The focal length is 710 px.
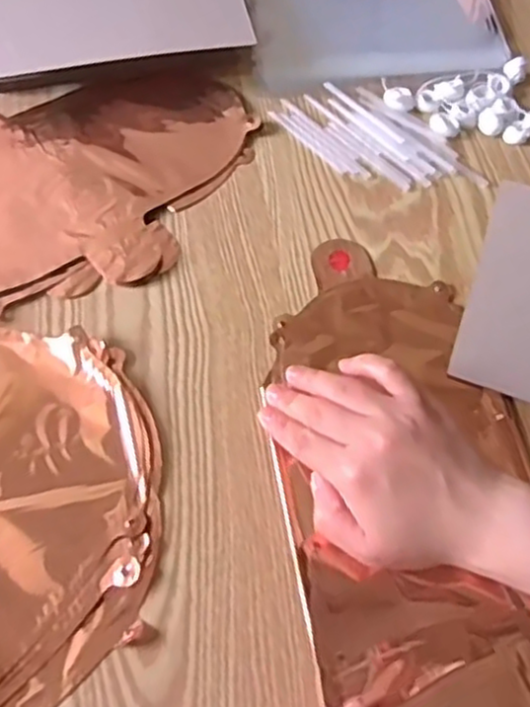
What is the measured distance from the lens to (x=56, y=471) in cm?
41.9

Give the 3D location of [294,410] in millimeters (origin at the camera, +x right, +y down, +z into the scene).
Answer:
(18, 29, 417)

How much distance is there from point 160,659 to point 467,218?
0.328 m

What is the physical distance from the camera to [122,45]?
51.8 cm

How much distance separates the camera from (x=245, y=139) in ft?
1.683

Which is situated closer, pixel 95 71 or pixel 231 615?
pixel 231 615

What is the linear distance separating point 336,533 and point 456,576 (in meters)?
0.070

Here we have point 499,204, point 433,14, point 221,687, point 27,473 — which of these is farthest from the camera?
point 433,14

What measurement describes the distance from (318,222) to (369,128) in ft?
0.301

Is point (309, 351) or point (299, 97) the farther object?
point (299, 97)

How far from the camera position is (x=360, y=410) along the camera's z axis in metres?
0.390

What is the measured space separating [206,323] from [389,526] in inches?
6.59

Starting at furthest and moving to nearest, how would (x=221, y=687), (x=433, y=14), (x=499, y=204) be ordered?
(x=433, y=14), (x=499, y=204), (x=221, y=687)

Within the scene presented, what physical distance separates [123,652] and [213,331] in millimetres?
177

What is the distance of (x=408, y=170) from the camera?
1.654 feet

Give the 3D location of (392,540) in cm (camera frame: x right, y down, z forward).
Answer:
(6.5, 9.0, 37.5)

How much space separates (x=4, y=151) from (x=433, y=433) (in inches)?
14.11

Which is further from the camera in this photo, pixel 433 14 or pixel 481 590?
pixel 433 14

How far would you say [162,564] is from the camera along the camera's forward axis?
0.402 m

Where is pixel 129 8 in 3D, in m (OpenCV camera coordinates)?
(-0.108, -0.276, 0.537)

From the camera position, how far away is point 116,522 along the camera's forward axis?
0.405 meters

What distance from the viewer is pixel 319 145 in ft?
1.686

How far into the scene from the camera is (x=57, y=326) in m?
0.457
